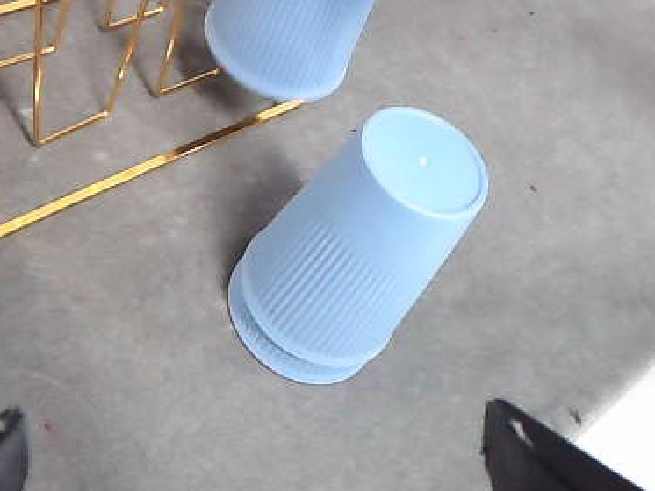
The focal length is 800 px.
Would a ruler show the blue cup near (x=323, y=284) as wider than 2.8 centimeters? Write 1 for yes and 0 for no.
1

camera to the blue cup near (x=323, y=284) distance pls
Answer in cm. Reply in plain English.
The blue cup near (x=323, y=284) lies at roughly 34.0 centimeters from the camera.

